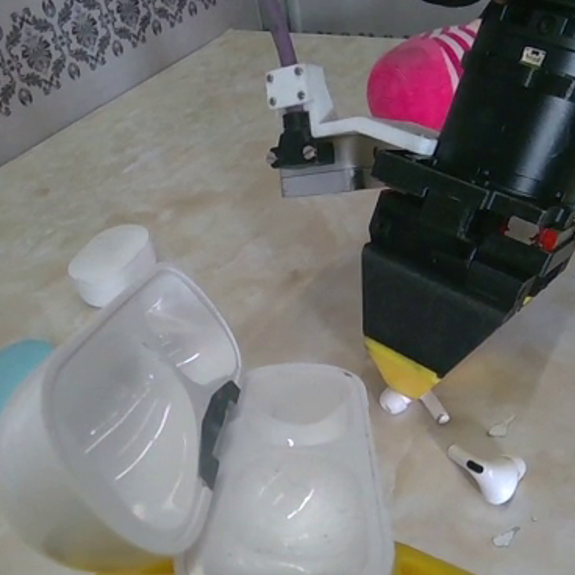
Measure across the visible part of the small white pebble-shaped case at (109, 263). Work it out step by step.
Physical size ≈ 5.4 cm
Edges: (75, 289), (148, 236)
Size in pixels = √((148 - 75)² + (289 - 236)²) = 90 px
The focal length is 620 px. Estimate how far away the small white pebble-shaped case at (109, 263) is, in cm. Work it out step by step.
Depth = focal length · physical size / size in pixels = 620 · 5.4 / 90 = 37.2 cm
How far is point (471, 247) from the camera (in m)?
0.215
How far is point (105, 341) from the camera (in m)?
0.069
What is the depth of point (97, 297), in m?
0.363
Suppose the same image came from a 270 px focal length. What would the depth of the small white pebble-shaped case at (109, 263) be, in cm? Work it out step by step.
Depth = focal length · physical size / size in pixels = 270 · 5.4 / 90 = 16.2 cm
